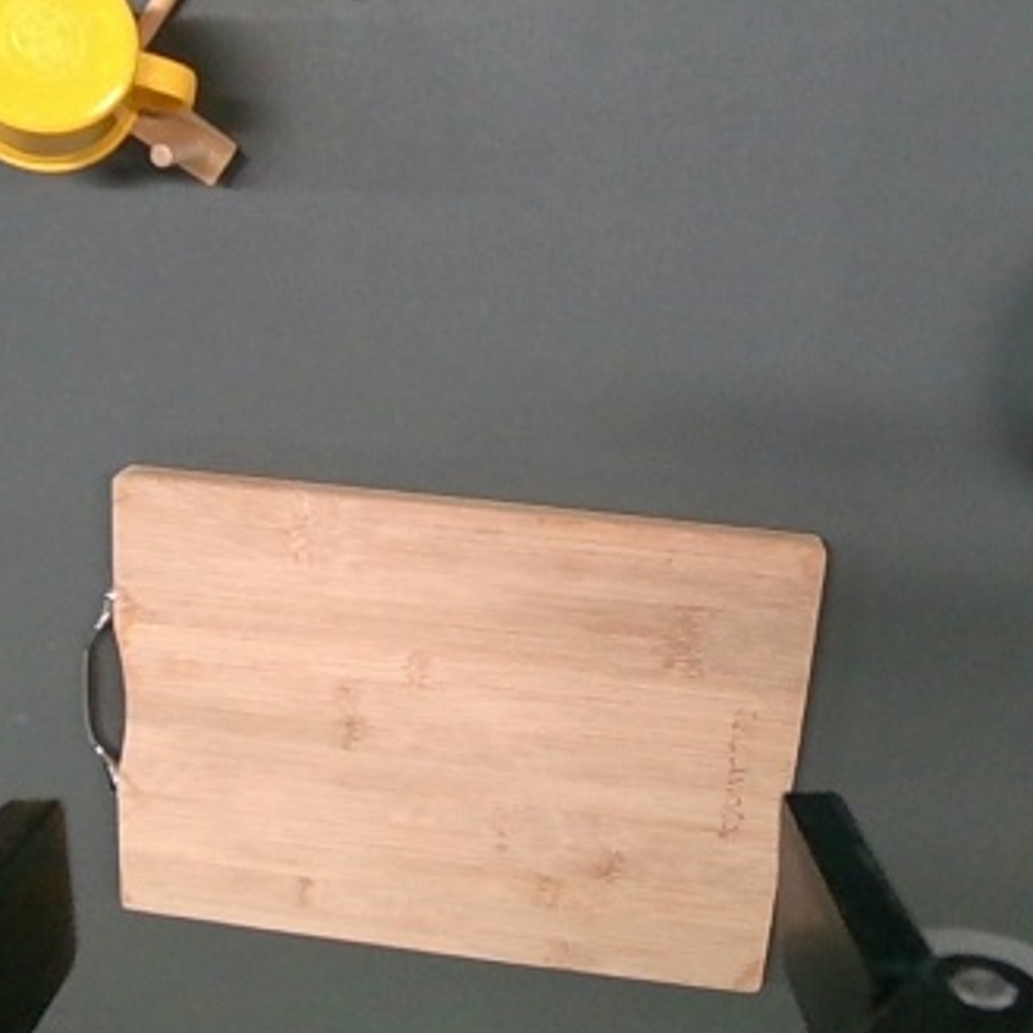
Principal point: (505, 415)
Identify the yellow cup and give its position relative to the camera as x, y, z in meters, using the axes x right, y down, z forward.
(-0.164, -0.122, 0.432)
